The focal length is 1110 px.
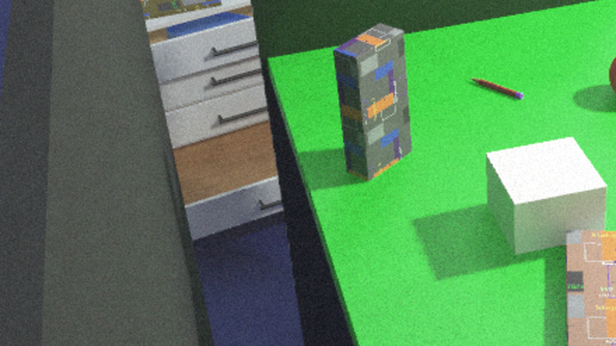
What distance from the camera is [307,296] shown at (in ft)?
6.59

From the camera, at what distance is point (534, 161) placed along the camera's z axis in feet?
4.24

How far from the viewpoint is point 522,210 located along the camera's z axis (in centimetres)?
123.6

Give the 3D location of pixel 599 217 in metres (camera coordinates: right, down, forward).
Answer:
(0.336, 0.052, 1.260)

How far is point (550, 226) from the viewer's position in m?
1.25

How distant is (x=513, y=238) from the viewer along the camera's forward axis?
1263mm

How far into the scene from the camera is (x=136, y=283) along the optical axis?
26.65 inches

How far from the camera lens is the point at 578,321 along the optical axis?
1130 millimetres

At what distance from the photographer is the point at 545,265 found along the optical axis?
49.12 inches

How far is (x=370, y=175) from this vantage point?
1423mm

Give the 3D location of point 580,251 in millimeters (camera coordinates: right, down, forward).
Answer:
(304, 88, 1222)

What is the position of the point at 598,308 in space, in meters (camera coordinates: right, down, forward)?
(0.303, 0.142, 1.142)
